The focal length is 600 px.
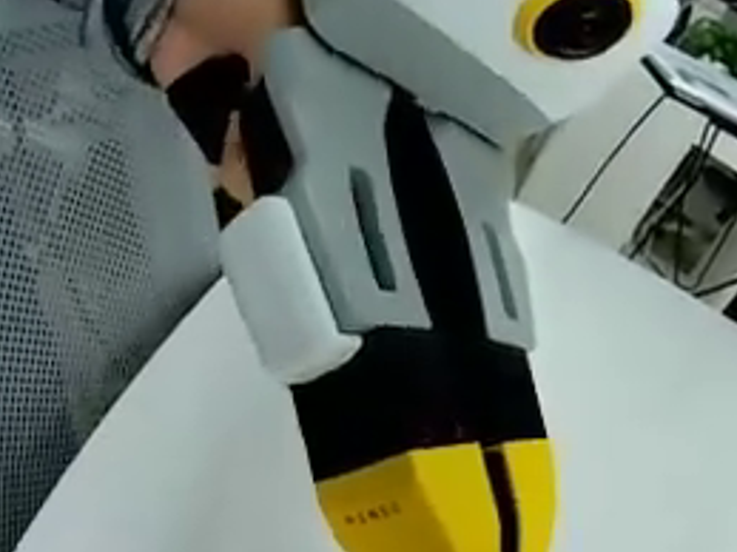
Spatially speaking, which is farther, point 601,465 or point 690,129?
point 690,129

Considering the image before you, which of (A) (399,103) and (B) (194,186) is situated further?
(B) (194,186)

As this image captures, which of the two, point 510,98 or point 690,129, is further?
point 690,129

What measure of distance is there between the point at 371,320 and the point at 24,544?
0.174 m

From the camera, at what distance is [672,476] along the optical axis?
11.82 inches

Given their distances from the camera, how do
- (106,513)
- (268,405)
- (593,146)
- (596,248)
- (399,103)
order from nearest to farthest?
(399,103) < (106,513) < (268,405) < (596,248) < (593,146)

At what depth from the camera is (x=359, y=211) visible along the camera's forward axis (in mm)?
115

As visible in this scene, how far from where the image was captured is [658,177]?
1830 millimetres

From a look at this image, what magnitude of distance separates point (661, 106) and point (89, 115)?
1.933 metres

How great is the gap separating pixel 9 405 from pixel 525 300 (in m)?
0.204

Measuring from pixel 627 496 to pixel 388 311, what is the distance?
0.242 metres

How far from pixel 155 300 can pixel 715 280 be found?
2.146 m

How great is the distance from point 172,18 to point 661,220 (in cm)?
251.0

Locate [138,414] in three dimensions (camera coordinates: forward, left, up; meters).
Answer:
(0.241, 0.100, -0.054)

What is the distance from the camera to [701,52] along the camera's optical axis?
2481 mm

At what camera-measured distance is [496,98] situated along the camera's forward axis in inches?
5.46

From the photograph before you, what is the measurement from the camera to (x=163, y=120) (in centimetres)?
27.9

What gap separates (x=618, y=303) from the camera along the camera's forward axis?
1.417ft

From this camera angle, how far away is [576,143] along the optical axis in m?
2.033

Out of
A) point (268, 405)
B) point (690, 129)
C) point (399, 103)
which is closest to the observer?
point (399, 103)

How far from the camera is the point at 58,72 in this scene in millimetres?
217

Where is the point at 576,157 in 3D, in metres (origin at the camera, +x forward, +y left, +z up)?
(2.042, -0.713, 0.447)

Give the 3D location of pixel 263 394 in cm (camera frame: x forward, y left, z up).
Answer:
(26.8, 4.8, -5.2)
